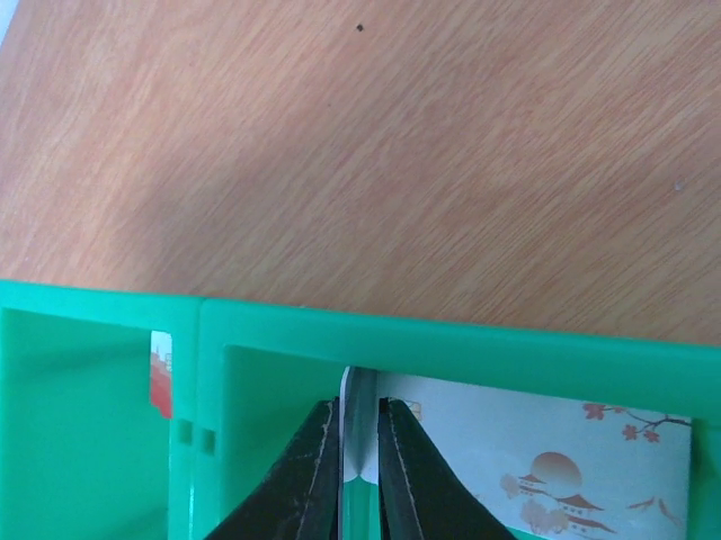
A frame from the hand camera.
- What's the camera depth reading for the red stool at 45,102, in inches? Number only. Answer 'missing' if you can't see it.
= missing
